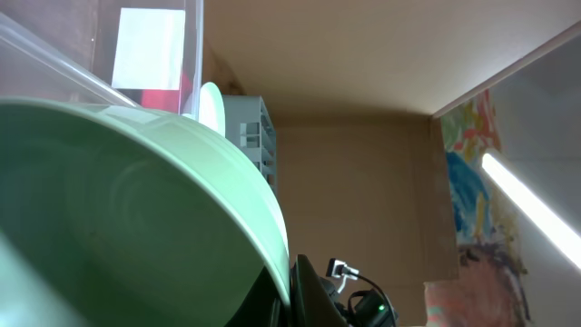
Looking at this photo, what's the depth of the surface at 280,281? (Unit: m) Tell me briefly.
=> 0.069m, roughly.
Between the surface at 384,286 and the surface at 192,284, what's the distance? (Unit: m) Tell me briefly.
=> My estimate is 1.177m.
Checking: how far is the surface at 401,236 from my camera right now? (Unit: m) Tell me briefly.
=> Approximately 1.166m.
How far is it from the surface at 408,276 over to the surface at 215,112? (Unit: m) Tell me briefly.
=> ~1.000m
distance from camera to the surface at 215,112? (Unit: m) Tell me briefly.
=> 0.571m.
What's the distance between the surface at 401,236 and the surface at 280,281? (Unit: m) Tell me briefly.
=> Approximately 1.211m.
